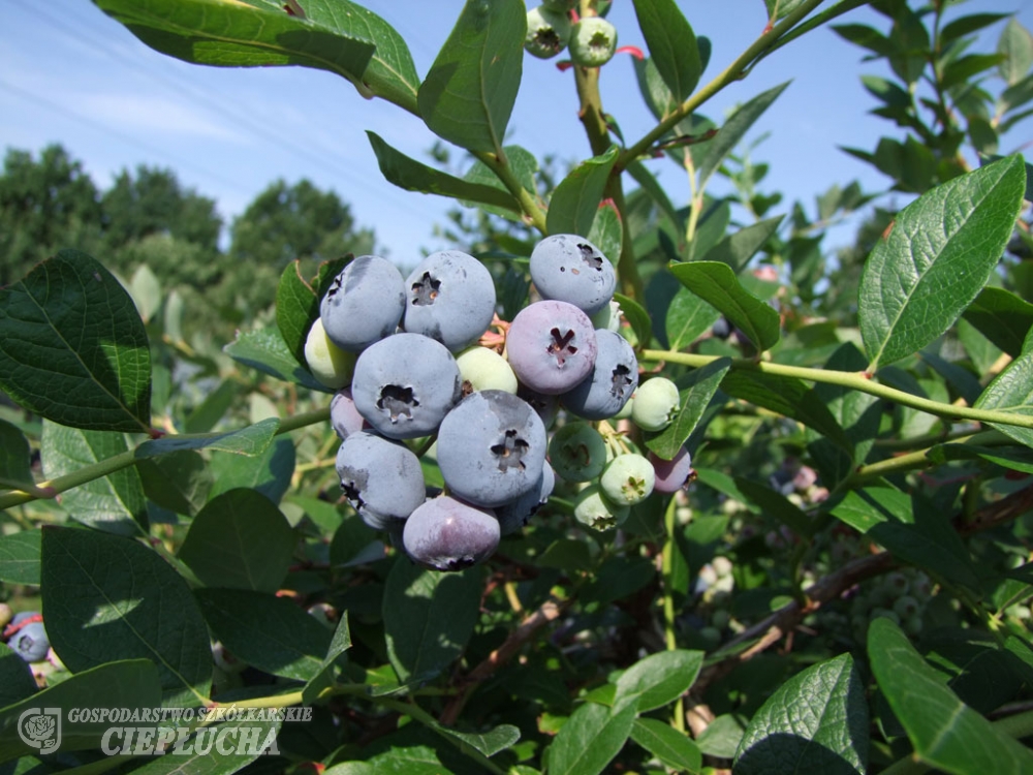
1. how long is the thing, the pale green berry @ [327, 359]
12 mm.
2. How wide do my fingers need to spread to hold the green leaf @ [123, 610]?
26 mm.
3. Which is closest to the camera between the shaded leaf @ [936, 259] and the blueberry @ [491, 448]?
The blueberry.
